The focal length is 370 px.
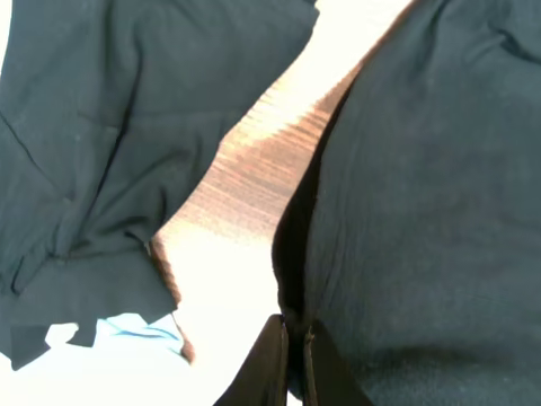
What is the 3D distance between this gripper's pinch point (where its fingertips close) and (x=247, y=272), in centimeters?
24.2

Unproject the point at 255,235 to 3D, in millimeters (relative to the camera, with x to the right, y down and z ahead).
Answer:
(-13, 28, 326)

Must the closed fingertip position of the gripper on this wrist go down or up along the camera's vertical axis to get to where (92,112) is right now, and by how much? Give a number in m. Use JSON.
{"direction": "up", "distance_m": 0.096}

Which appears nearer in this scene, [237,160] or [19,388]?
[237,160]

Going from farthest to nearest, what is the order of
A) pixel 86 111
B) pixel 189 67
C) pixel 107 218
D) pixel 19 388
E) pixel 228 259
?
pixel 19 388
pixel 228 259
pixel 107 218
pixel 189 67
pixel 86 111

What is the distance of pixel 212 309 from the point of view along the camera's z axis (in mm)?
345

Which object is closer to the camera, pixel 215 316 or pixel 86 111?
pixel 86 111

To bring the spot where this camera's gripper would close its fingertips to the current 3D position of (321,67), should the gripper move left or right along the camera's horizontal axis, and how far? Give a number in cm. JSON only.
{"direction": "right", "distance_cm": 3.6}

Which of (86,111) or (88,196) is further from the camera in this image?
(88,196)

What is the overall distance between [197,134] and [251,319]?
0.174 meters

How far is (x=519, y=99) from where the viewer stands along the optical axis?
25.5 centimetres

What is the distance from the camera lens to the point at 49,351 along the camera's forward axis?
0.362m

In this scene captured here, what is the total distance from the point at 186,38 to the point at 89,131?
9.8cm

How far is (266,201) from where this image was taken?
12.57 inches

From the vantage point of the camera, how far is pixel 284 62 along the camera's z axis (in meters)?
0.284

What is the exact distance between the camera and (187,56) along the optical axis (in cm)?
28.2

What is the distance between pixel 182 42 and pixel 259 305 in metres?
0.230

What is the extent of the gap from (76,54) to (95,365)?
28.0cm

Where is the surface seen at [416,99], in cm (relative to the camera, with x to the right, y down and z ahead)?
(10.8, -7.6, 26.3)

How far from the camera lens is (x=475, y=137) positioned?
259mm

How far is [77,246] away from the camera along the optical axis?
31.0 cm

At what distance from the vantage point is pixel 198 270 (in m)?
0.338

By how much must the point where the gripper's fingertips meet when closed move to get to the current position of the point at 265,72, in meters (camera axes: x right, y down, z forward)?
(-0.010, -0.135, 0.190)

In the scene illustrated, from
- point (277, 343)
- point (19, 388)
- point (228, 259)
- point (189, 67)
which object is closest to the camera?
point (277, 343)

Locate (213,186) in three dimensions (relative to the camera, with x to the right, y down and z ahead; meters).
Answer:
(-0.048, -0.014, 0.321)

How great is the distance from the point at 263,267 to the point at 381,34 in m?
0.219

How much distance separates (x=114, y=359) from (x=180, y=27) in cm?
30.2
